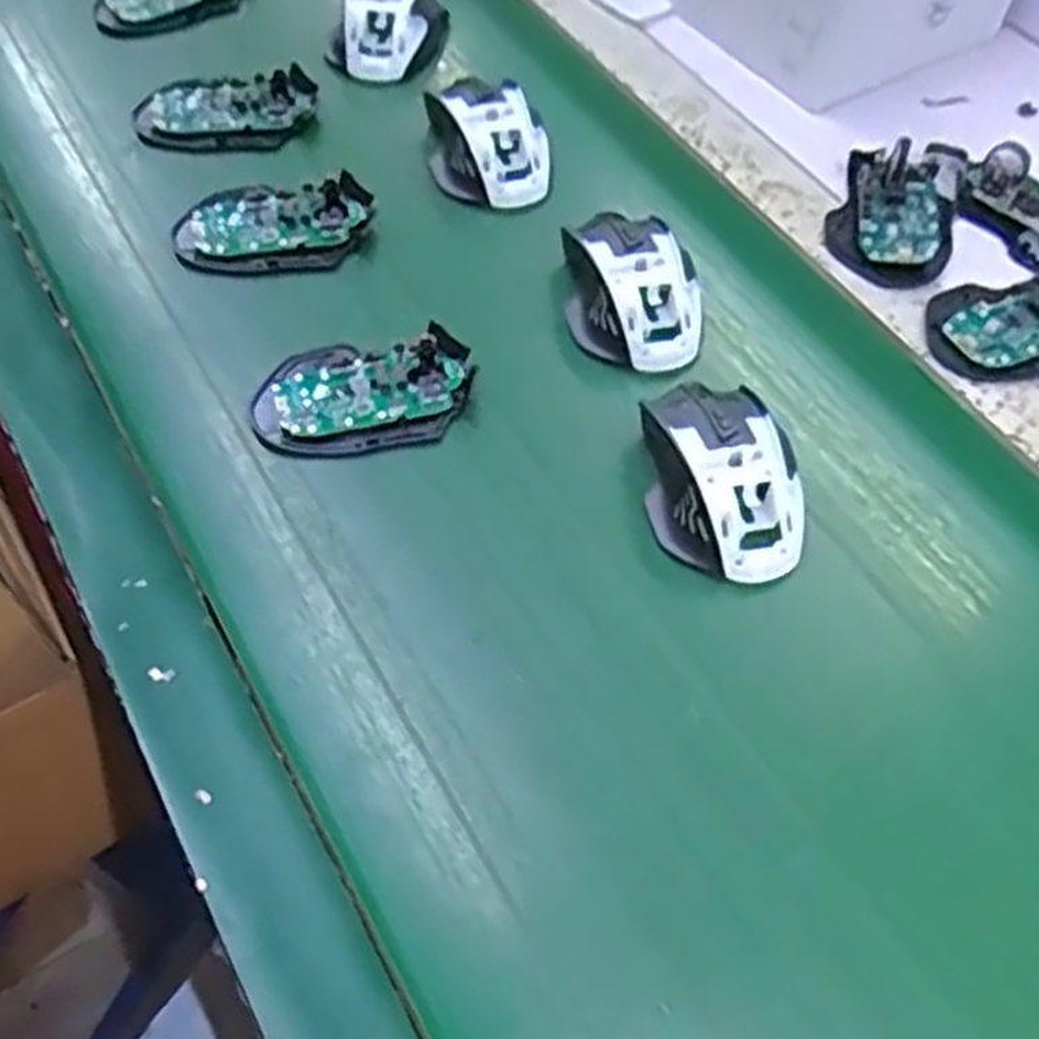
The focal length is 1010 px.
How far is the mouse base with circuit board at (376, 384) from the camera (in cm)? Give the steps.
Opposite edges: (250, 422), (476, 371)
True size ≈ 12.2 cm
Size in pixels = √((476 − 250)² + (422 − 371)²) = 232 px
Distance from the camera = focal length × true size / size in pixels = 1010 × 12.2 / 232 = 53.1 cm
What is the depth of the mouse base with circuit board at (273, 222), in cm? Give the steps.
Opposite edges: (174, 246), (374, 213)
True size ≈ 12.0 cm
Size in pixels = √((374 − 174)² + (246 − 213)²) = 203 px
Distance from the camera = focal length × true size / size in pixels = 1010 × 12.0 / 203 = 59.7 cm
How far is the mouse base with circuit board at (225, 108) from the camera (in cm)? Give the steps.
Opposite edges: (133, 127), (319, 100)
True size ≈ 12.2 cm
Size in pixels = √((319 − 133)² + (127 − 100)²) = 188 px
Distance from the camera = focal length × true size / size in pixels = 1010 × 12.2 / 188 = 65.5 cm
